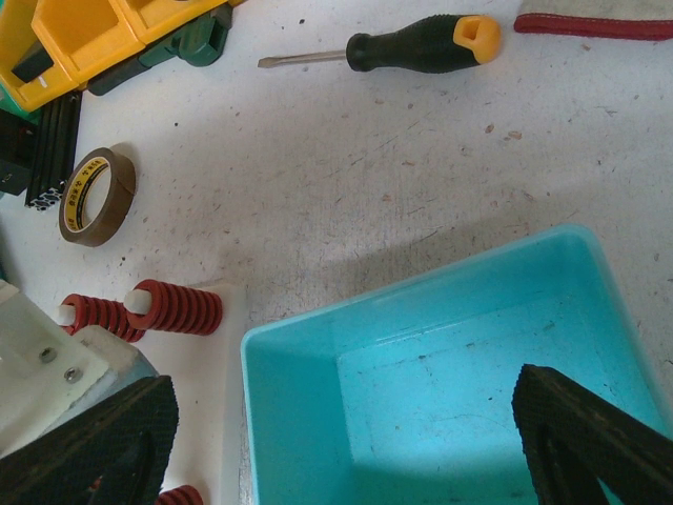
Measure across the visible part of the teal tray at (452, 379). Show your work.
Physical size: about 14.4 cm
Opposite edges: (251, 464), (636, 336)
Size in the image = sqrt((636 - 251)^2 + (464 - 336)^2) = 406 px
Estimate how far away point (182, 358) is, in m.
0.300
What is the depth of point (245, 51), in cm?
35.9
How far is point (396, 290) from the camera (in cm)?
15.3
